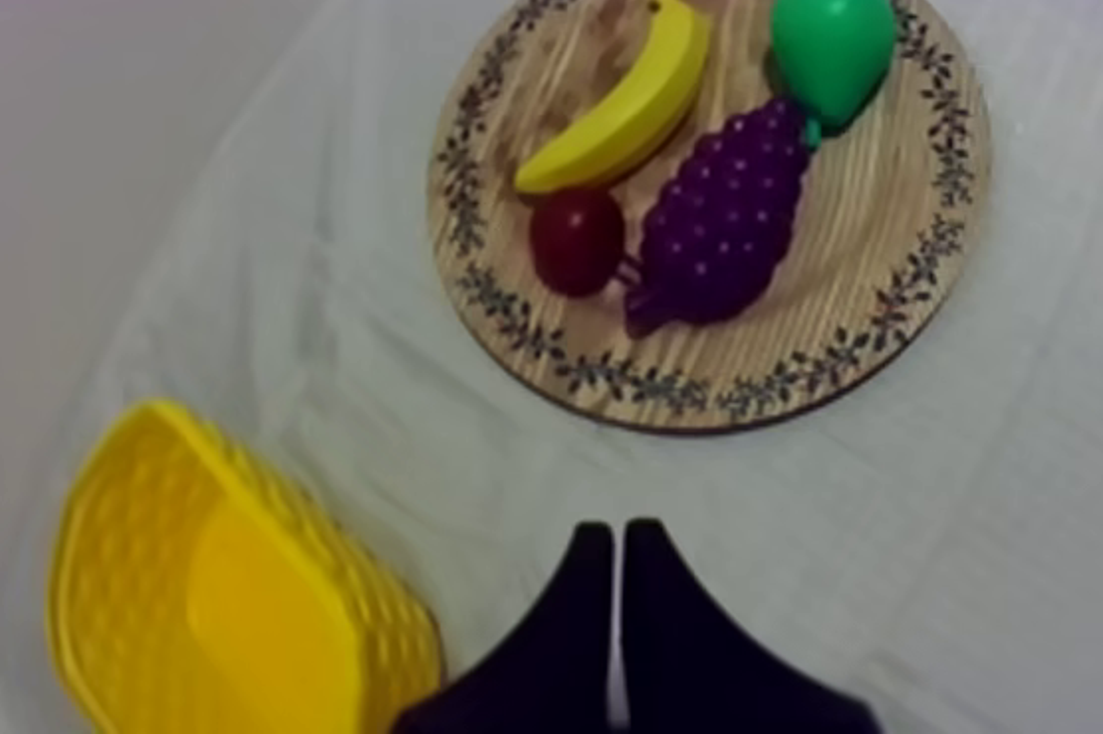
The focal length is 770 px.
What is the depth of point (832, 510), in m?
0.358
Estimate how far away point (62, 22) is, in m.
0.390
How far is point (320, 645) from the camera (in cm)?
42.1
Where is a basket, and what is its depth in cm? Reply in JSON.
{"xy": [211, 602], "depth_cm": 44.5}
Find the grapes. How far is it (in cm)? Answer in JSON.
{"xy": [727, 215], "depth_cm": 37.3}
